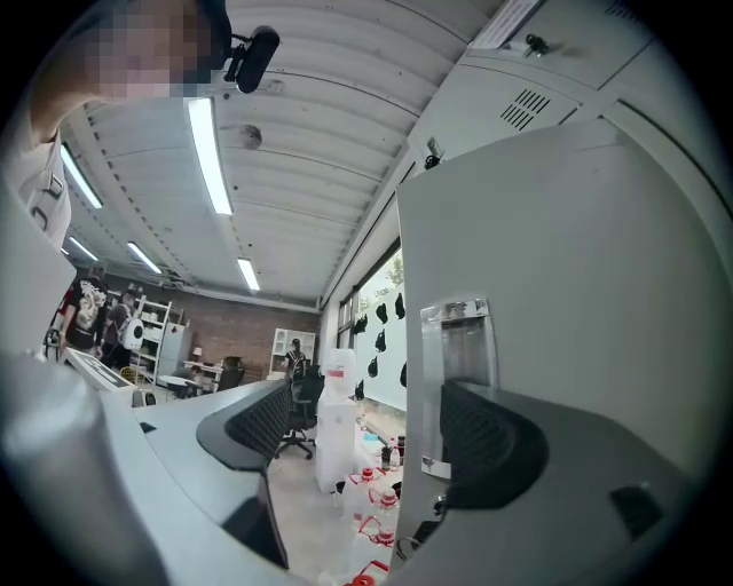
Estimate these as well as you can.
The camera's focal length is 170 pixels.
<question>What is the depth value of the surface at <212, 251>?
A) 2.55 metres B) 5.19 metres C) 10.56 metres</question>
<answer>A)</answer>
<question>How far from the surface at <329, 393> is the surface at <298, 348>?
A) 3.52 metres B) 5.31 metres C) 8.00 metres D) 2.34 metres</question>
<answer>D)</answer>
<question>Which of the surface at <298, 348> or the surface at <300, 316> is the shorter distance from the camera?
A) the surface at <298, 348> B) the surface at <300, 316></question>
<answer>A)</answer>
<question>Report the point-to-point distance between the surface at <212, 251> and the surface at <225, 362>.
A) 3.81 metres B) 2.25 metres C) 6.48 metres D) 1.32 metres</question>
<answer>B)</answer>
